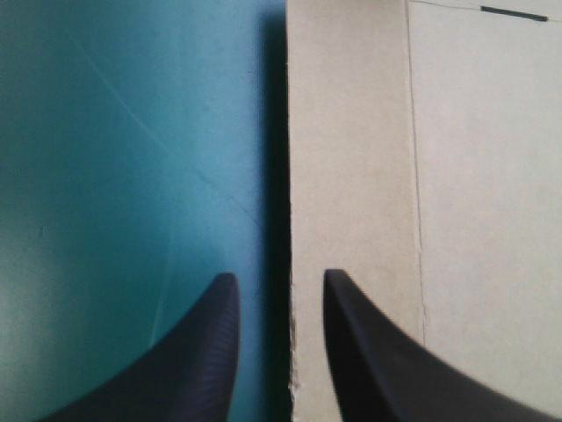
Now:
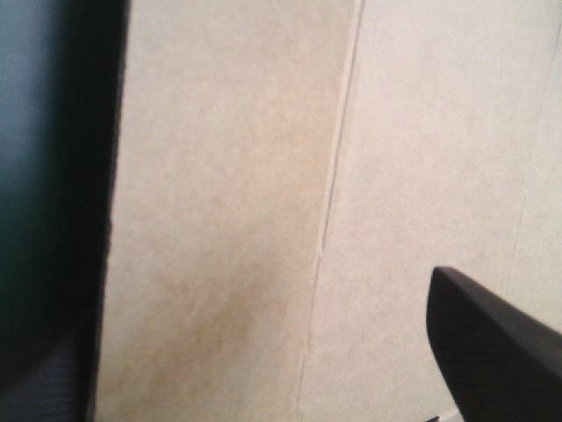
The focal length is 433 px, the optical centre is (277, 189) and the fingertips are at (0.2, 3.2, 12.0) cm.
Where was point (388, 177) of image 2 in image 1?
[464, 201]
